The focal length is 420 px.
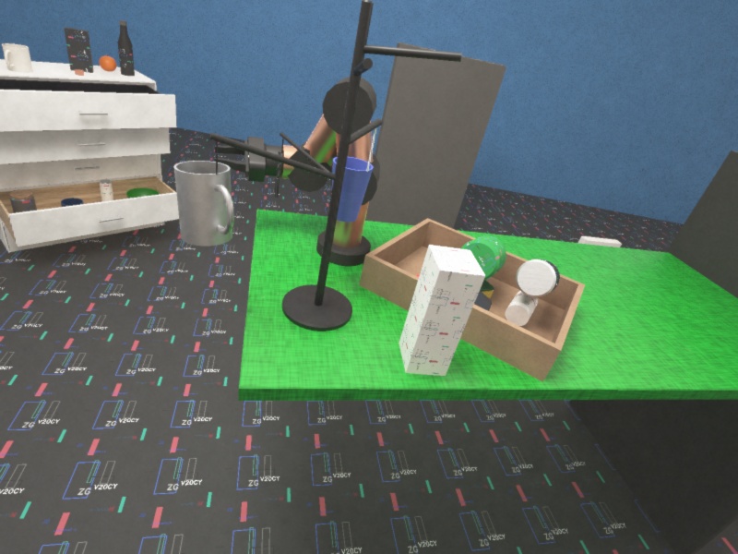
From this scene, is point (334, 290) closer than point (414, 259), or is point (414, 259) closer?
point (334, 290)

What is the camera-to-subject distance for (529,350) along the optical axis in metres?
0.75

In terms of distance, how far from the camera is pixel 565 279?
3.127 ft

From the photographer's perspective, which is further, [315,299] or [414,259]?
[414,259]

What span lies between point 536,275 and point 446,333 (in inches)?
10.76

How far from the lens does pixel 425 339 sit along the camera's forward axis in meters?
0.67

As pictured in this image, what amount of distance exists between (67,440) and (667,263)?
1.95m

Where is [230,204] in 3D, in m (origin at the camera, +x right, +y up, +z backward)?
(-0.193, 0.101, -0.590)

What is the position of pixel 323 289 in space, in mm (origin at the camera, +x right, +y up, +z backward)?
(-83, -23, -773)

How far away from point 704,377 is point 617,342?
0.17m

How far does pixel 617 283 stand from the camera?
1.17 m

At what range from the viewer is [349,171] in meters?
0.73

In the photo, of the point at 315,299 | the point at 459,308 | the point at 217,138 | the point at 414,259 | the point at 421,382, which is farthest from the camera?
the point at 414,259

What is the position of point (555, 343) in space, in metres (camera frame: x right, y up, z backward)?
(0.322, -0.114, -0.732)

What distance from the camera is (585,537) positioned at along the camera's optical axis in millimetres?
1351

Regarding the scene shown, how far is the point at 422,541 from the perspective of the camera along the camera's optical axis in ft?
4.08

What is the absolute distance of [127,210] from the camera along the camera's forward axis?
2.02 metres

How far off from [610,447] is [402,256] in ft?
4.16

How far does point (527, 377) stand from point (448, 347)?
0.18 metres

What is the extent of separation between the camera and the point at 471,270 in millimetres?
615

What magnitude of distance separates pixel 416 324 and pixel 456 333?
0.06 meters

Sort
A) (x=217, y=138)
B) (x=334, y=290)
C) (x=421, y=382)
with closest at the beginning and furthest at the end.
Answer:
(x=217, y=138) < (x=421, y=382) < (x=334, y=290)
